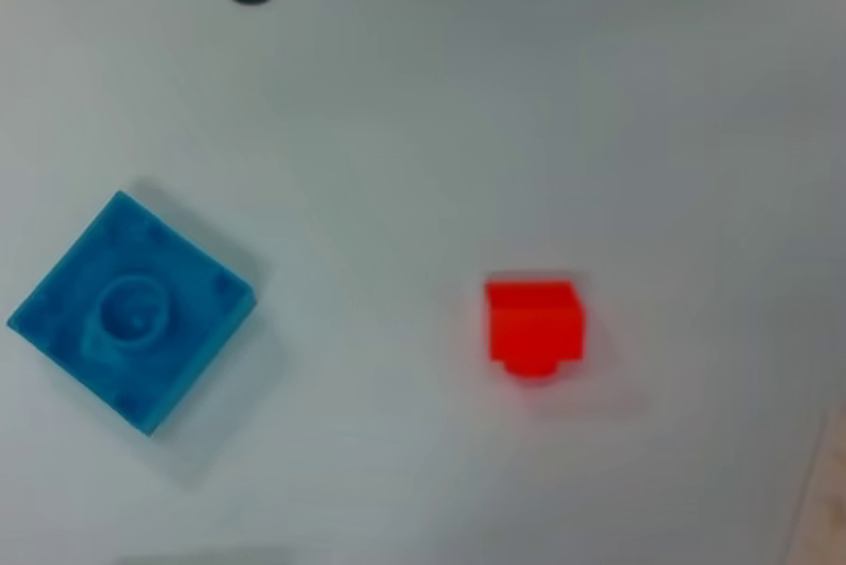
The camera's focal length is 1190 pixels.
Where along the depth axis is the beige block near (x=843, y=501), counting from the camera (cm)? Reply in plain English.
The depth of the beige block near (x=843, y=501) is 19.1cm.
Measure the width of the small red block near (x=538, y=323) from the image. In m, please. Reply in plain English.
The small red block near (x=538, y=323) measures 0.016m across.
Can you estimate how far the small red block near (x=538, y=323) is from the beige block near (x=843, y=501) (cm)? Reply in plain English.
As the crow flies, the beige block near (x=843, y=501) to the small red block near (x=538, y=323) is 5.5cm.
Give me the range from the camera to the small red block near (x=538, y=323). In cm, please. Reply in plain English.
Measured from the camera, the small red block near (x=538, y=323) is 20.0cm away.
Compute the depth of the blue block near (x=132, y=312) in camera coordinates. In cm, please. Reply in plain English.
The depth of the blue block near (x=132, y=312) is 21.0cm.
